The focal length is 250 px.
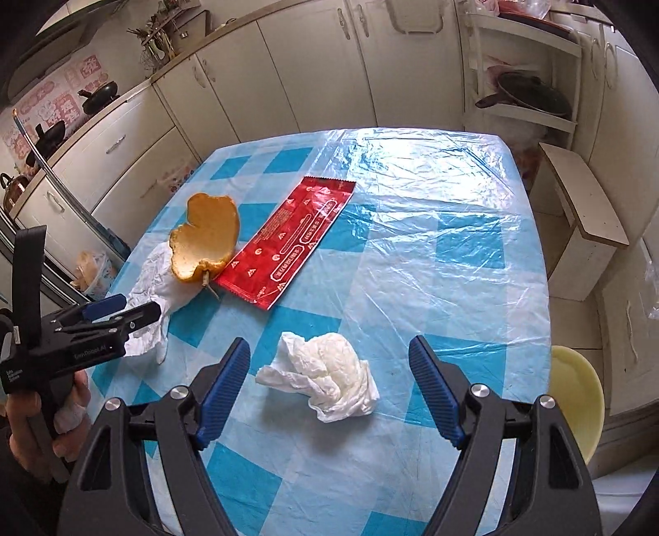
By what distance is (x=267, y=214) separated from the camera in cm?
25.5

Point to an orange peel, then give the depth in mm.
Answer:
[206, 239], 233 mm

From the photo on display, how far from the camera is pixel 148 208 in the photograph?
41.58 inches

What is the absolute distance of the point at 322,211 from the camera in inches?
9.11

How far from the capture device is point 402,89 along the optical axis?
73.4cm

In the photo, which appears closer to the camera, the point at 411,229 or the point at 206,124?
the point at 411,229

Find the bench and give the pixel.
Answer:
(596, 206)

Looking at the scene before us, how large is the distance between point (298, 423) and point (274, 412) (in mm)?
18

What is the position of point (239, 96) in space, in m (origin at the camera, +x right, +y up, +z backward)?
(-0.423, 0.844, -0.913)

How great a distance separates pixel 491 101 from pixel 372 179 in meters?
0.577

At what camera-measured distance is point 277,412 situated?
140mm

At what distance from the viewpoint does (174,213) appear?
32.5cm

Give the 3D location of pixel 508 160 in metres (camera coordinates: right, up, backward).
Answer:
(0.201, 0.131, -0.210)

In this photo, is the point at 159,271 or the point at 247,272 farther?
the point at 159,271

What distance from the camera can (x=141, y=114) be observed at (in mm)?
847

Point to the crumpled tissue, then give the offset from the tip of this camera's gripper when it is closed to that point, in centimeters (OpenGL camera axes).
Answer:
(325,377), offset (-0.3, -1.9, -0.3)

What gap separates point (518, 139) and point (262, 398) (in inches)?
37.16

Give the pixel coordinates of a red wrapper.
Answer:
(288, 243)

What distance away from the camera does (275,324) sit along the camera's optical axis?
178 mm

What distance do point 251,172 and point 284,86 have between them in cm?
85.3

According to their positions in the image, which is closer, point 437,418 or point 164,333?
point 437,418

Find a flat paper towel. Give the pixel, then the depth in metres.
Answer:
(153, 330), 0.196 metres
